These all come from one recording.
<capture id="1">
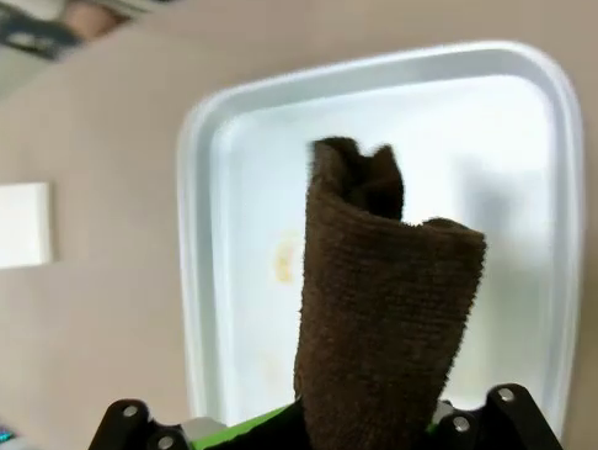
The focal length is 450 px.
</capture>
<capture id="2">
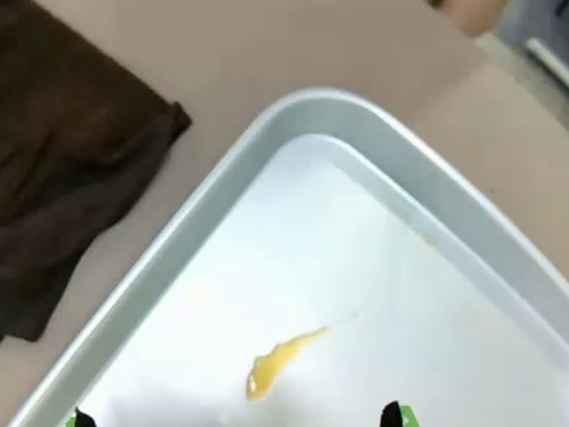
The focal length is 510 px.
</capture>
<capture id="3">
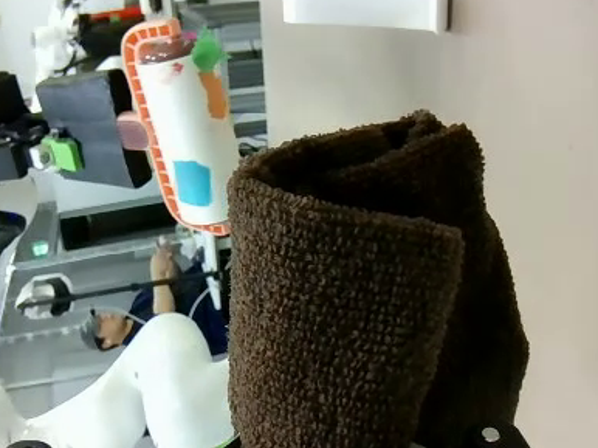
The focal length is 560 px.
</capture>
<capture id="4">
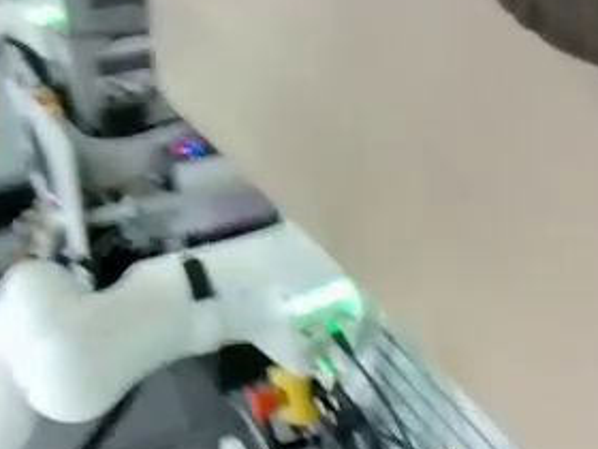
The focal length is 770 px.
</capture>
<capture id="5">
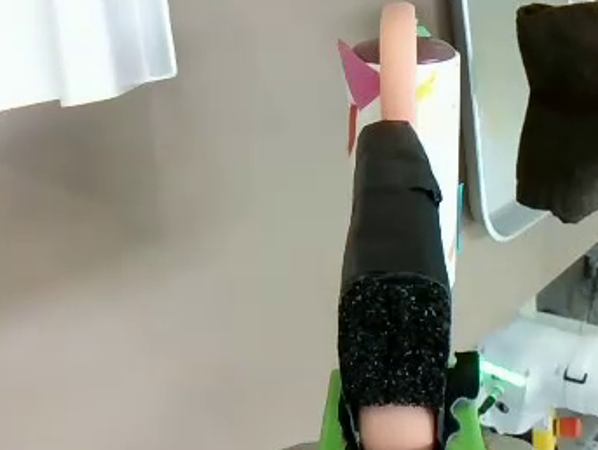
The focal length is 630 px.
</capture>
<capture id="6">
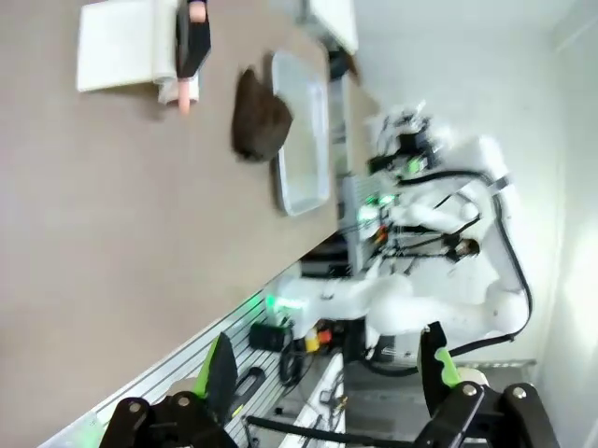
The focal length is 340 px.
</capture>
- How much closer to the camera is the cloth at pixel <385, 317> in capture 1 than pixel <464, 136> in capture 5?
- 49.1 centimetres
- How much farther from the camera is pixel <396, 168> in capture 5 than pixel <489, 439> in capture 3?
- 3.7 centimetres
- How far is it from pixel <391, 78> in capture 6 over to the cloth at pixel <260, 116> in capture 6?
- 370.0 centimetres
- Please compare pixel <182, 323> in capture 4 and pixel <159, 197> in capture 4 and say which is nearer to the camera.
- pixel <182, 323> in capture 4
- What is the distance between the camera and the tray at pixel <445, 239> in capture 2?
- 29.1 centimetres
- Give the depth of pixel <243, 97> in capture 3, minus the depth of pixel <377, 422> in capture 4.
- 132.8 centimetres
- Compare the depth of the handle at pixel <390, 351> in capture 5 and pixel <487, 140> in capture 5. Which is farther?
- pixel <487, 140> in capture 5
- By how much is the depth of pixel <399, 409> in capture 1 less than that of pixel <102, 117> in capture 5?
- 25.8 centimetres
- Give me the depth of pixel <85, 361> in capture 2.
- 20.8 centimetres
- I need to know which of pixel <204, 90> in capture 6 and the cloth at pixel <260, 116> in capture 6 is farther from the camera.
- the cloth at pixel <260, 116> in capture 6
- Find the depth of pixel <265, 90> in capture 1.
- 33.9 centimetres
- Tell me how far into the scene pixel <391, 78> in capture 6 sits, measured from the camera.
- 370.3 centimetres
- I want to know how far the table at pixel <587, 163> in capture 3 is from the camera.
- 26.1 centimetres
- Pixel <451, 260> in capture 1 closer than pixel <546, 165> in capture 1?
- yep
